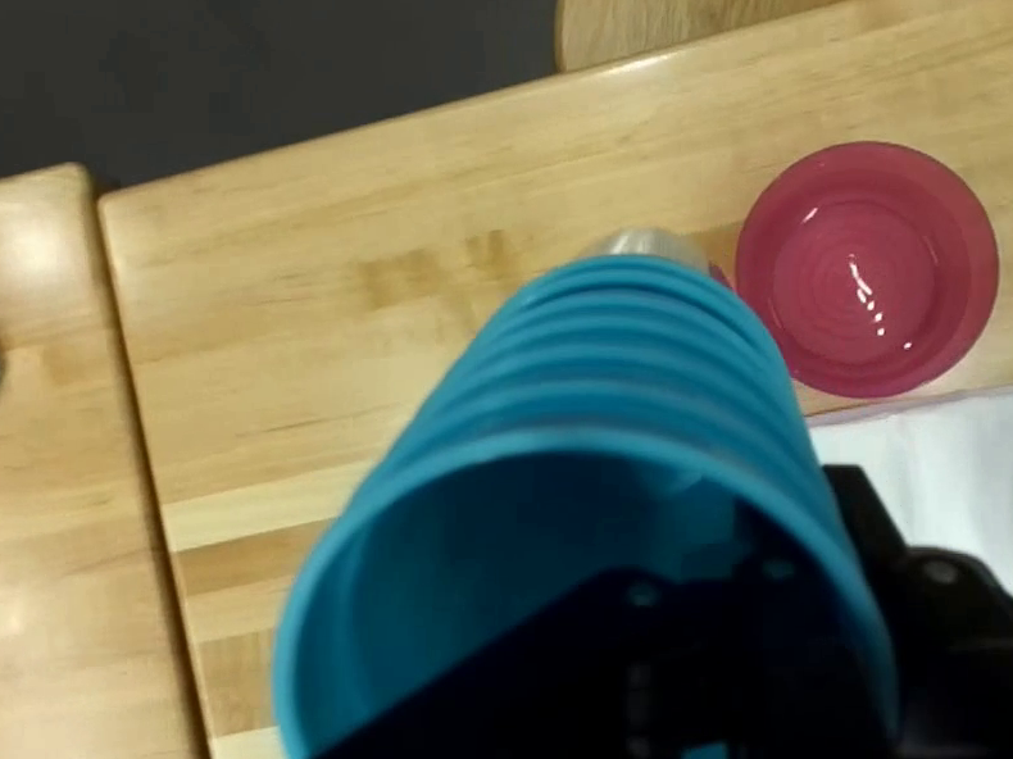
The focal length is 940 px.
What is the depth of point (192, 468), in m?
0.53
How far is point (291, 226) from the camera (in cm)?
52.3
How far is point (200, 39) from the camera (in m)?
1.52
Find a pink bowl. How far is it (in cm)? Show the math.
Pixel: (864, 242)
Edge pixels: (803, 160), (940, 373)
Apparent size = √((940 - 803)² + (373 - 160)²) = 253 px
Physical size ≈ 12.3 cm
Distance = focal length × physical size / apparent size = 940 × 12.3 / 253 = 45.7 cm
